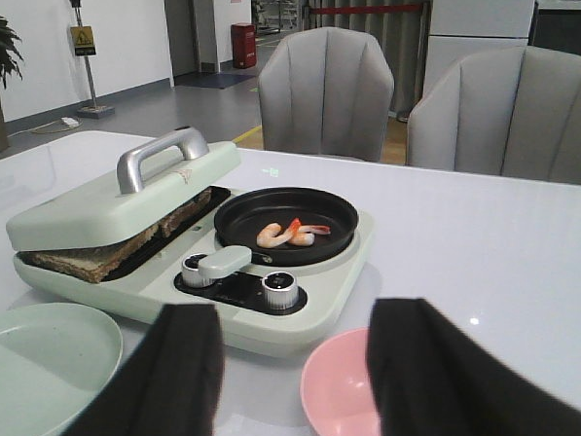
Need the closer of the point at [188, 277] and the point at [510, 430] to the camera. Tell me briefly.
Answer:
It's the point at [510, 430].
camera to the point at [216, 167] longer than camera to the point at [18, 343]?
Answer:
Yes.
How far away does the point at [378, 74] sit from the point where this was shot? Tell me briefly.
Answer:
Estimated at 167.2 cm.
